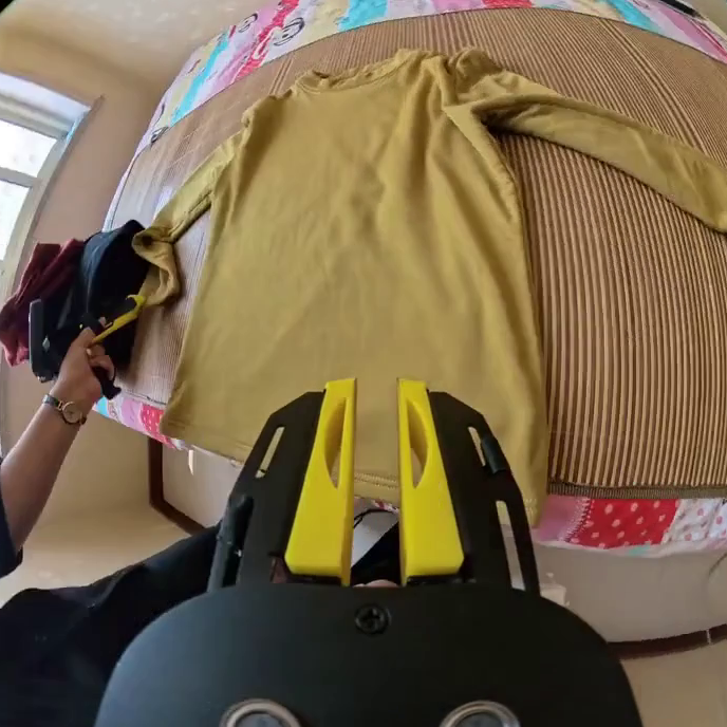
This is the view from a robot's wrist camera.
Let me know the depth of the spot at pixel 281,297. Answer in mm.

331 mm

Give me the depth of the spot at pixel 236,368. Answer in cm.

33.4 cm

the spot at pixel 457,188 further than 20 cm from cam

yes

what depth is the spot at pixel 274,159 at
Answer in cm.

37.9 cm

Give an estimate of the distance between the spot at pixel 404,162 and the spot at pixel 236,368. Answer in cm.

30.7 cm

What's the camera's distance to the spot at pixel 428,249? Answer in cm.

27.6 cm

